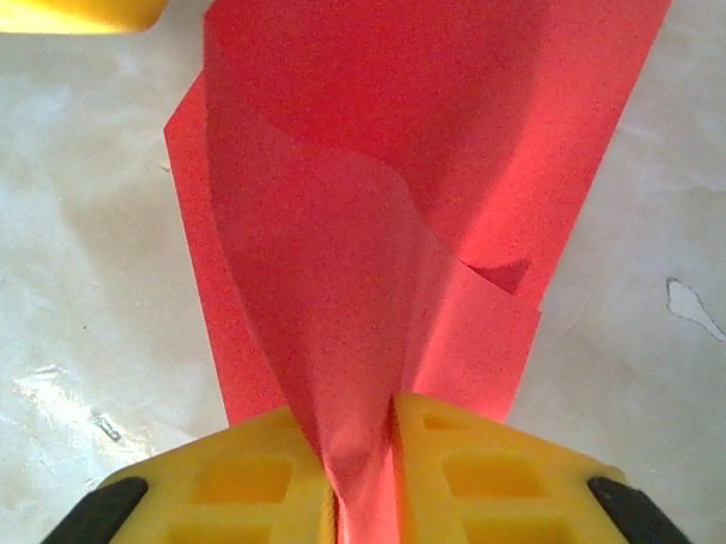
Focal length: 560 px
Along the approach vector, what's the offset from the TCP to the red paper at <330, 93>? Answer in inches.
2.1
How should I move — left/right, up/down — so the gripper aims at the red paper at <330, 93>? Answer in inches.
left 0.3, then up 1.7
